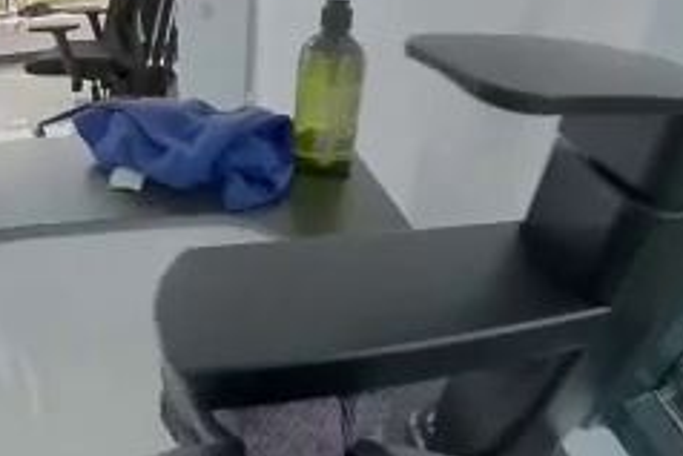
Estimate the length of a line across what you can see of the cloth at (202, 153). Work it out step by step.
True size ≈ 20.1 cm
Edge pixels: (81, 138), (295, 166)
Apparent size = √((295 - 81)² + (166 - 138)²) = 216 px
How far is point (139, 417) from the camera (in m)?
0.213
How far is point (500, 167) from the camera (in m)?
0.363
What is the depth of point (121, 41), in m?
1.980
